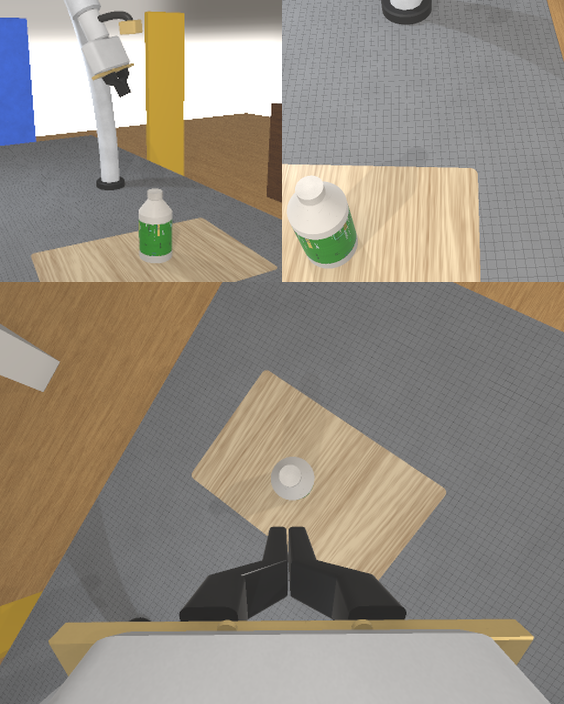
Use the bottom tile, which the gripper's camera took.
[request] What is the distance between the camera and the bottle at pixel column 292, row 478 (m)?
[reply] Roughly 0.299 m from the viewpoint.
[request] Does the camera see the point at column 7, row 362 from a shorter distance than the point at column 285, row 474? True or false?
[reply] false
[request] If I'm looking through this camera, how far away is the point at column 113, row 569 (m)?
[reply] The point at column 113, row 569 sits about 0.481 m away.
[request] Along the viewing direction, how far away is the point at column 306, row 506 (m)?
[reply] Depth: 0.433 m.
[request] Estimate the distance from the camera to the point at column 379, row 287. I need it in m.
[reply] Somewhere near 0.425 m.
